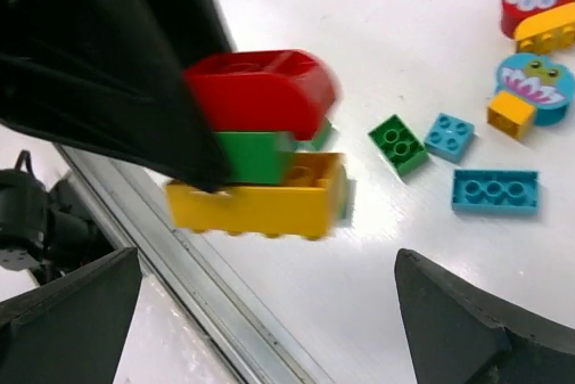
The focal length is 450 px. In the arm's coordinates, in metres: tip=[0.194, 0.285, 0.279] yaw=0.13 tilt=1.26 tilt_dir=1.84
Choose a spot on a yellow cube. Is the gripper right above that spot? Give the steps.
Yellow cube: at (512, 114)
Spot straight below the gripper: (404, 327)
Offset right in the picture ≈ 0.108 m
Offset up in the picture ≈ 0.159 m
Picture right, in the arm's axes = (cos(yaw), sin(yaw)) = (cos(0.13), sin(0.13)) = (0.992, 0.130)
Picture up, in the arm's axes = (-sin(yaw), cos(yaw)) = (-0.130, 0.992)
Move = offset right * picture right + offset up * picture up = 0.108 * (0.992, 0.130) + 0.159 * (-0.130, 0.992) = (0.086, 0.172) m
New position = tip + move = (0.194, 0.285) + (0.086, 0.172) = (0.280, 0.457) m
Length of the move = sqrt(0.086^2 + 0.172^2) = 0.192 m
Lined up (within 0.02 m)? 0.192 >= 0.02, so no
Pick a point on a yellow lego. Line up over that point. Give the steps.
Yellow lego: at (304, 205)
Spot straight below the gripper: (404, 327)
Offset right in the picture ≈ 0.012 m, after correcting for the viewing angle (in raw pixels, the point is left of the landing spot)
Offset up in the picture ≈ 0.020 m
Picture right, in the arm's axes = (cos(yaw), sin(yaw)) = (cos(0.13), sin(0.13)) = (0.992, 0.130)
Picture up, in the arm's axes = (-sin(yaw), cos(yaw)) = (-0.130, 0.992)
Move = offset right * picture right + offset up * picture up = 0.012 * (0.992, 0.130) + 0.020 * (-0.130, 0.992) = (0.009, 0.021) m
New position = tip + move = (0.194, 0.285) + (0.009, 0.021) = (0.203, 0.306) m
Length of the move = sqrt(0.009^2 + 0.021^2) = 0.023 m
Lined up before the move (within 0.02 m)? 0.023 >= 0.02, so no
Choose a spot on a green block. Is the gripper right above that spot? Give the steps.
Green block: at (395, 141)
Spot straight below the gripper: (404, 327)
Offset right in the picture ≈ 0.011 m, after correcting for the viewing angle (in raw pixels, the point is left of the landing spot)
Offset up in the picture ≈ 0.160 m
Picture right, in the arm's axes = (cos(yaw), sin(yaw)) = (cos(0.13), sin(0.13)) = (0.992, 0.130)
Picture up, in the arm's axes = (-sin(yaw), cos(yaw)) = (-0.130, 0.992)
Move = offset right * picture right + offset up * picture up = 0.011 * (0.992, 0.130) + 0.160 * (-0.130, 0.992) = (-0.010, 0.160) m
New position = tip + move = (0.194, 0.285) + (-0.010, 0.160) = (0.184, 0.445) m
Length of the move = sqrt((-0.010)^2 + 0.160^2) = 0.160 m
Lined up (within 0.02 m)? 0.160 >= 0.02, so no
